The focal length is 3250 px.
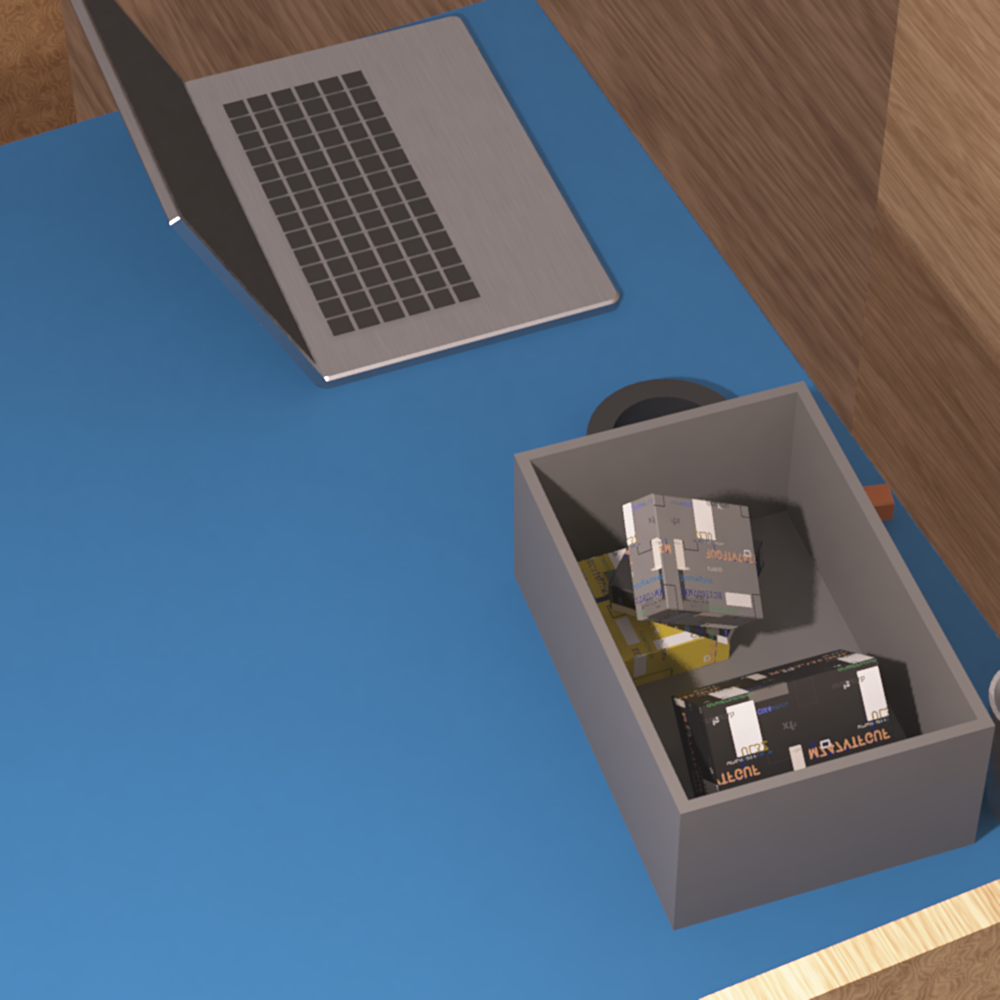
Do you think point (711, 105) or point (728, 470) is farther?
point (711, 105)

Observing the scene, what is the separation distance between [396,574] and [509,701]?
0.132 meters

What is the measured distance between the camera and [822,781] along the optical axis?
1912mm

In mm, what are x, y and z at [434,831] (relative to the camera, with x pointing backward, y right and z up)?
(-2028, -41, -207)

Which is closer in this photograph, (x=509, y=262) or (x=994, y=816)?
(x=994, y=816)

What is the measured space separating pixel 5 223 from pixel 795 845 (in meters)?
0.813

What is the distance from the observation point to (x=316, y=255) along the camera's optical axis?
7.720ft

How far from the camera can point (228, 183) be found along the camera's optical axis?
2.383 metres

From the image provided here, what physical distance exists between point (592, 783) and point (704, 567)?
0.158 meters

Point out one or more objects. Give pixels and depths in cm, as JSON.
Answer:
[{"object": "block", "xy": [881, 500], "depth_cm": 218.6}, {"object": "laptop", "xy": [358, 194], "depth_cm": 239.7}]

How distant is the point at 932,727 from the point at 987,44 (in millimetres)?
837

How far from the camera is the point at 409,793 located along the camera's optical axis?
2.048 meters

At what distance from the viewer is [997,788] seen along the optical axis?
6.584 feet

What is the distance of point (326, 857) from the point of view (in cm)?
201.5

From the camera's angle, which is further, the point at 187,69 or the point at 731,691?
the point at 187,69

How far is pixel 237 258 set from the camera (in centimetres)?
222.4

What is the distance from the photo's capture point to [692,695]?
201.2 cm

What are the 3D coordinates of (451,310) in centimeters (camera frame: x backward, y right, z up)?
(-231.6, -3.5, 13.5)
